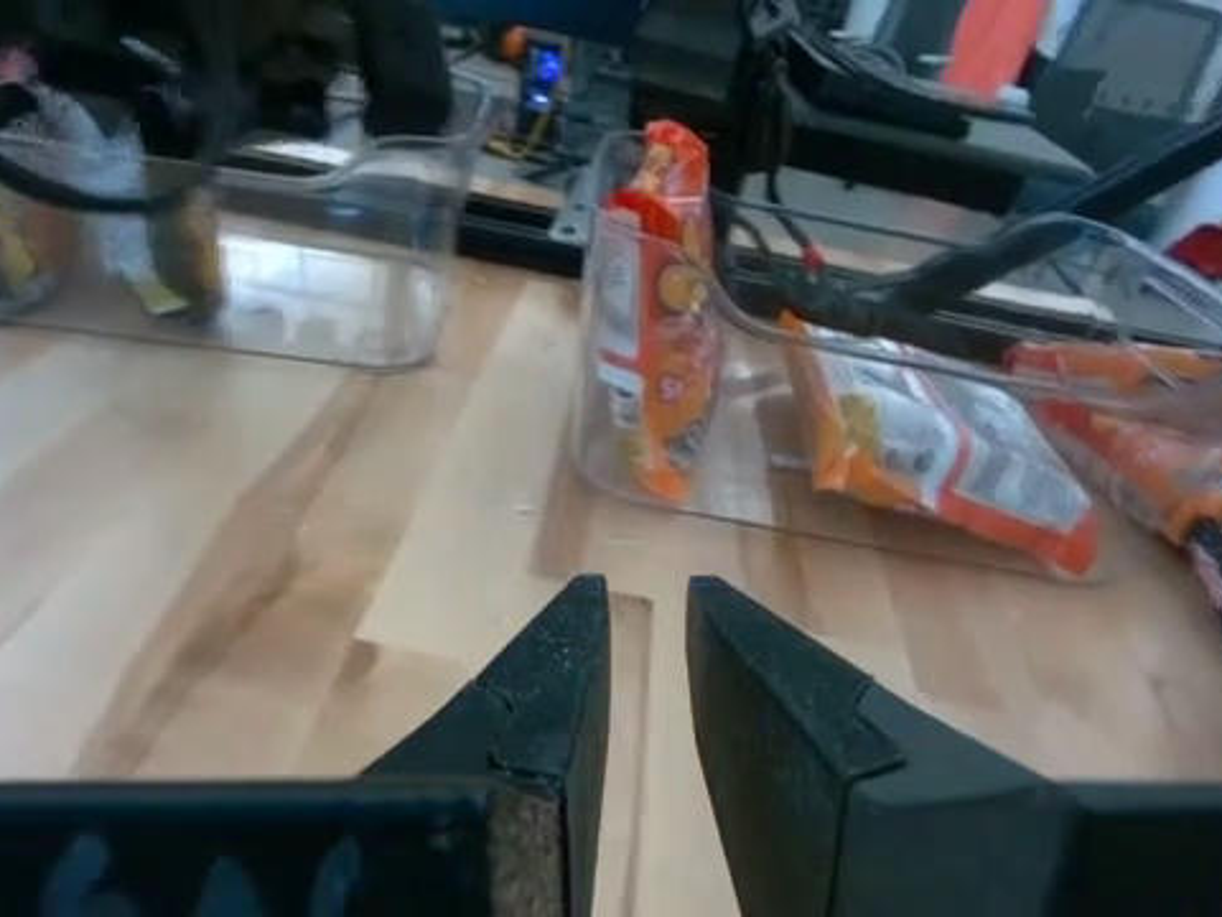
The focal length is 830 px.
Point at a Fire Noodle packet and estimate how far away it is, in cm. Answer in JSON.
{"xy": [927, 444], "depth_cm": 31.8}
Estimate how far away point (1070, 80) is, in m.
3.288
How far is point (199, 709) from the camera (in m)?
0.213
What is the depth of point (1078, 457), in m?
0.396
